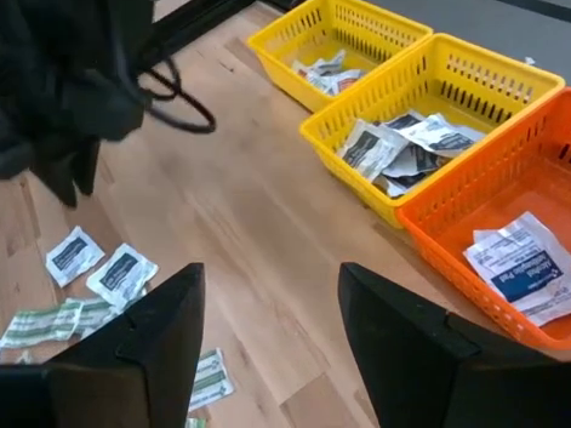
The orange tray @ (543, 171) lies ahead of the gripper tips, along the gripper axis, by 7.4 inches.
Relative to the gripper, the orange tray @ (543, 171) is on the right.
